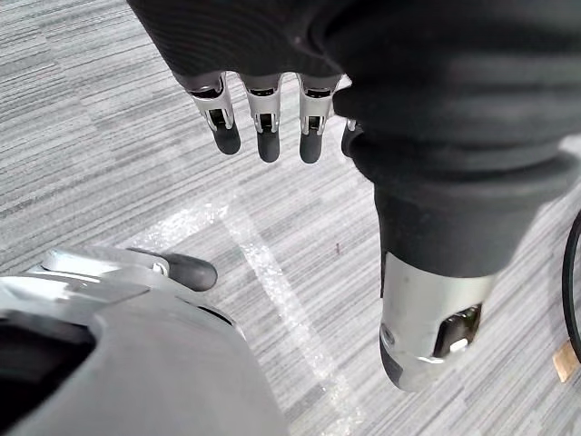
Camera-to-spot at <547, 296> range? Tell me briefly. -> Roughly 86.3 centimetres from the viewpoint.
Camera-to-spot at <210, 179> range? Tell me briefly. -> Roughly 57.8 centimetres from the viewpoint.
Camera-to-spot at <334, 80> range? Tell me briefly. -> Roughly 12.6 centimetres from the viewpoint.
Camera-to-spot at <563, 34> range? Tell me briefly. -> Roughly 4.1 centimetres from the viewpoint.
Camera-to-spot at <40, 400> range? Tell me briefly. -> Roughly 12.0 centimetres from the viewpoint.
